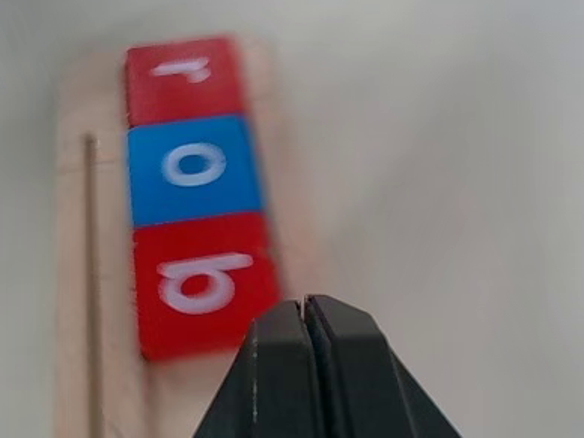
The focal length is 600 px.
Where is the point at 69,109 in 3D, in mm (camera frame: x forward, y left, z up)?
(158, 59, 29)

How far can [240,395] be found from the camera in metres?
0.07

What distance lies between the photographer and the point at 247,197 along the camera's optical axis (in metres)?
0.13

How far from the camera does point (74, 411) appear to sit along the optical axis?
111 millimetres

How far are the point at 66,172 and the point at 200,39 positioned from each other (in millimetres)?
52

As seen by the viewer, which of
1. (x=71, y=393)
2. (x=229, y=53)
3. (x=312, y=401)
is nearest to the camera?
(x=312, y=401)

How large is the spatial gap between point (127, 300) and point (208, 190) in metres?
0.03

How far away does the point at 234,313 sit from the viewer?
0.380 ft

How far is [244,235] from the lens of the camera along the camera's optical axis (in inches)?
4.97

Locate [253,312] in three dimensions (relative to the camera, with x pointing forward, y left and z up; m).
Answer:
(0.116, 0.008, -0.018)

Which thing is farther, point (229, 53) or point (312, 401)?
point (229, 53)

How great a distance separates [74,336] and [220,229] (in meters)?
0.04

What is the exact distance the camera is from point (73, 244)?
0.13 meters

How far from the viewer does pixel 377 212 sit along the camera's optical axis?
5.79 inches

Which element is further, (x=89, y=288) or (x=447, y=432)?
(x=89, y=288)

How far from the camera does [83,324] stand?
121mm

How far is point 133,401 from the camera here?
0.11 meters

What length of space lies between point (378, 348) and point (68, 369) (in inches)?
2.82

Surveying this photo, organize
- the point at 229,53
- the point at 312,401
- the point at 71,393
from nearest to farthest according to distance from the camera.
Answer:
the point at 312,401, the point at 71,393, the point at 229,53

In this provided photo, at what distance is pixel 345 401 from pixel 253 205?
71 millimetres

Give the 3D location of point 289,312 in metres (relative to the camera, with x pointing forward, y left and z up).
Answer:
(0.096, 0.000, -0.015)

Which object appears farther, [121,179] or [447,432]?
[121,179]
